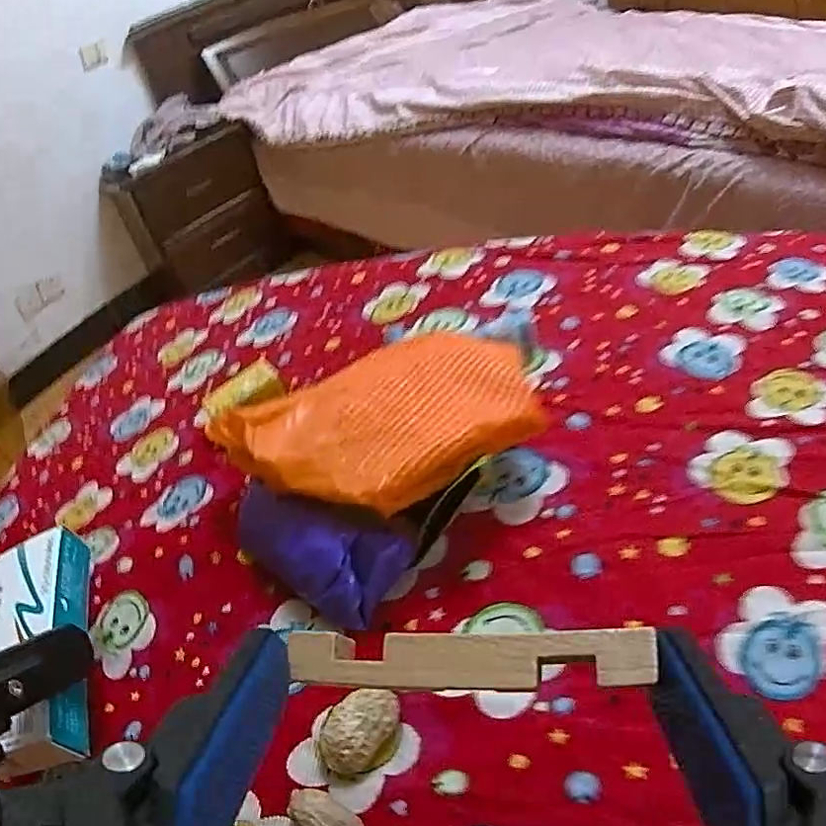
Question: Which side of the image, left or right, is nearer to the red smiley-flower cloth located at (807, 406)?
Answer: right

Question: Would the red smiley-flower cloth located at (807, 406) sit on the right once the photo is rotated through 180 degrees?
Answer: no

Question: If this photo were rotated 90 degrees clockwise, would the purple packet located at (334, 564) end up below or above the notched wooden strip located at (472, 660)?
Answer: above

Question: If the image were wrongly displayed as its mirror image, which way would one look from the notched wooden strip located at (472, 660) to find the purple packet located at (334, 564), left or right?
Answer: right

